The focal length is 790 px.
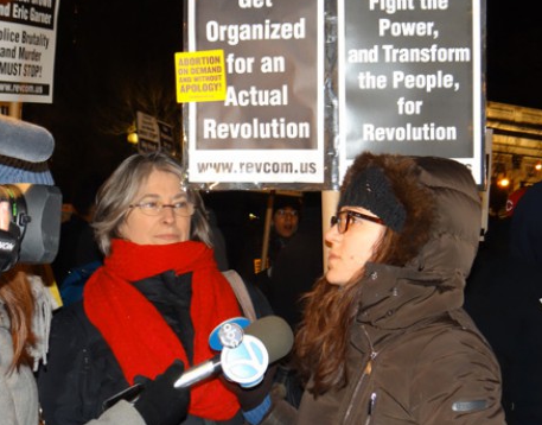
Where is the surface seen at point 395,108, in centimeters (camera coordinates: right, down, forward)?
(57, -47, 361)

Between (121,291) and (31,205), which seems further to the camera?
(121,291)

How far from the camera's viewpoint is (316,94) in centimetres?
361

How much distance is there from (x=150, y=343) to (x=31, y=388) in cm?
109

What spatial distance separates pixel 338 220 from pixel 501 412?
88 cm

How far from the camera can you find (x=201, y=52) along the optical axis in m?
3.61

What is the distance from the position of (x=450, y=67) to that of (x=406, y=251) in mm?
1423

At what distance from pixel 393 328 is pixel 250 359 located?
48 cm

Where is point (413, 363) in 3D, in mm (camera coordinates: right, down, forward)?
(411, 437, 2316)

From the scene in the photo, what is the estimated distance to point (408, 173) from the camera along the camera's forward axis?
260 cm

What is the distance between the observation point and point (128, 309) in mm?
3347

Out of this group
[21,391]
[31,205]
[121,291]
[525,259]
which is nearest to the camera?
[31,205]

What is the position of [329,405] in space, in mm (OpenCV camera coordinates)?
(188, 627, 2599)

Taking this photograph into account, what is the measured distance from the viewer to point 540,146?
141 ft

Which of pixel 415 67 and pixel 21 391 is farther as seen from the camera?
pixel 415 67

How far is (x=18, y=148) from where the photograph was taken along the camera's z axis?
149 cm

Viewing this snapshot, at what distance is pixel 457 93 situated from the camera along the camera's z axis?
11.9 feet

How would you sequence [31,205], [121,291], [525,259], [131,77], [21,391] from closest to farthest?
[31,205], [21,391], [121,291], [525,259], [131,77]

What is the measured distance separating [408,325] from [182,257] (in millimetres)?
1393

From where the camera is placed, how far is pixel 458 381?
2.18 metres

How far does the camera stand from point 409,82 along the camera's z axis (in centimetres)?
362

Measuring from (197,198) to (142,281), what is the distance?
0.59m

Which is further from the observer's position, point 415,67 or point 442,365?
point 415,67
